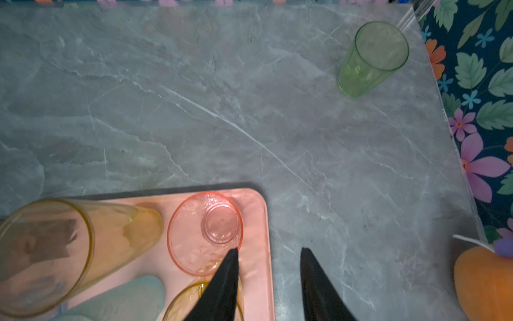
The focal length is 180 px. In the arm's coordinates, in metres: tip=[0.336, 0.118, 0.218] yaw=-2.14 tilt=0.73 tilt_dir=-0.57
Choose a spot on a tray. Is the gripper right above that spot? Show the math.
Tray: at (154, 263)
Going straight down, the gripper lands at: (265, 224)
Error right in the image ≈ -0.169 m
Error up in the image ≈ -0.053 m
Image right, in the arm's axes = (cos(yaw), sin(yaw)) = (cos(-2.14), sin(-2.14)) = (-0.539, -0.842)
Image up, in the arm's axes = (-sin(yaw), cos(yaw)) = (0.842, -0.539)
Move = error right × image right + error up × image up = -0.169 × (-0.539, -0.842) + (-0.053) × (0.842, -0.539) = (0.046, 0.171) m
Target = tip + move = (0.336, 0.118) + (0.046, 0.171) = (0.382, 0.289) m
Distance to move = √(0.046² + 0.171²) = 0.177 m
Lined up (within 0.02 m)? 0.177 ≥ 0.02, so no
